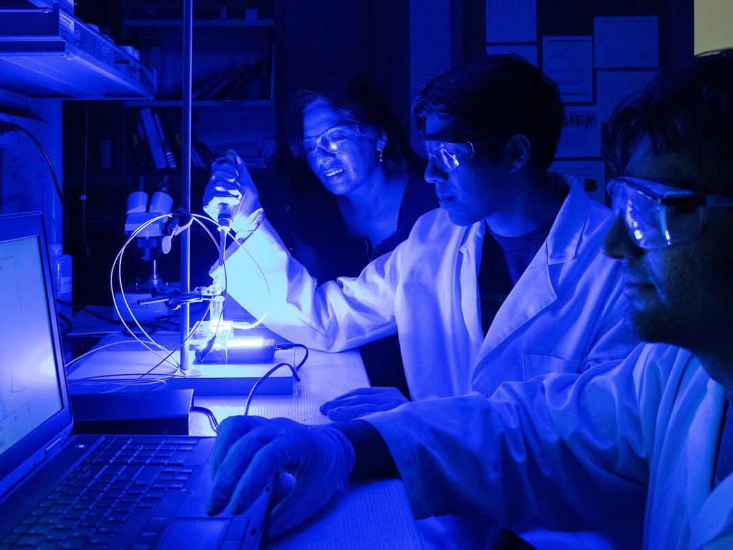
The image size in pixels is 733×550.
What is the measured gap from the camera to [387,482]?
35.3 inches

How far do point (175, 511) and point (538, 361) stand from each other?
99 centimetres

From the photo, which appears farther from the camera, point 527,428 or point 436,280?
point 436,280

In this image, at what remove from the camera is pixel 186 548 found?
0.65 meters

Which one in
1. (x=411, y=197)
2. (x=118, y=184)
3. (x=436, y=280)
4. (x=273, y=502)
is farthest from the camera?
(x=118, y=184)

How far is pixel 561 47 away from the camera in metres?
2.88

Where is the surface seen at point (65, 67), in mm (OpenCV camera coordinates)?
(-673, -464, 1495)

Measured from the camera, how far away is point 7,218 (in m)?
0.81

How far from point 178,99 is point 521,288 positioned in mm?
1939

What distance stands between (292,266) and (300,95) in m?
0.69

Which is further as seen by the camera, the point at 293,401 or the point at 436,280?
the point at 436,280

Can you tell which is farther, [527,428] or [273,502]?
[527,428]

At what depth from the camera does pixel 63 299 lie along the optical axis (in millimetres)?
2102

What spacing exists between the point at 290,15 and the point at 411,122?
685 millimetres

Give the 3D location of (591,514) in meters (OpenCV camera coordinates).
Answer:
(0.35, 0.37, 1.04)

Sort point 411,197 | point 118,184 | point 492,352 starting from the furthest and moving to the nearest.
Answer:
point 118,184 → point 411,197 → point 492,352

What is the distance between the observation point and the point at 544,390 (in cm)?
110

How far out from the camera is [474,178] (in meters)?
1.67

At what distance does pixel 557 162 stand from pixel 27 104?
2.06 meters

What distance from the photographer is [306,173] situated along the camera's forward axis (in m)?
2.40

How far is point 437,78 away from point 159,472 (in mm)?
1290

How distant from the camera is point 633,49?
113 inches

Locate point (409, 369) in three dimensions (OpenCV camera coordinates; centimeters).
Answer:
(12, 27, 187)
